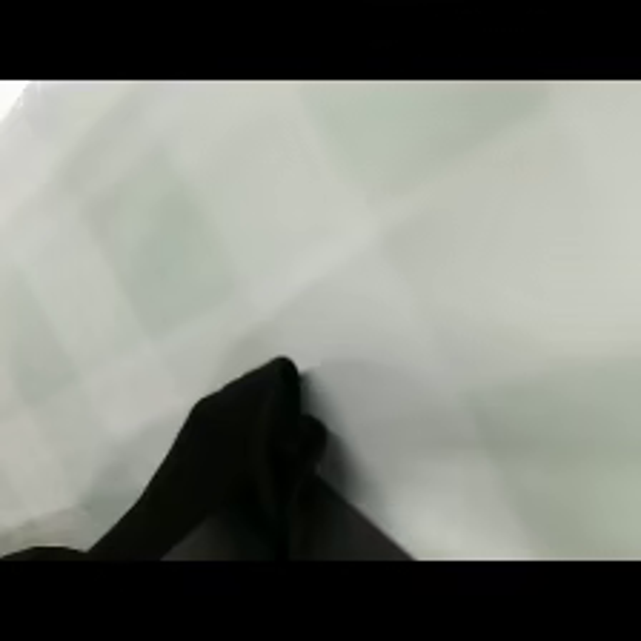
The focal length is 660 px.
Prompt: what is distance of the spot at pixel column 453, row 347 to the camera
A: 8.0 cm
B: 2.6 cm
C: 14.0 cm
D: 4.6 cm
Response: C

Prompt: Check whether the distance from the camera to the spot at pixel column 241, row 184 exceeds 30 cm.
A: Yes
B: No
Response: B

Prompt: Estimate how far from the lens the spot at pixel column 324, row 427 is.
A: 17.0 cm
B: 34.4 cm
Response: A

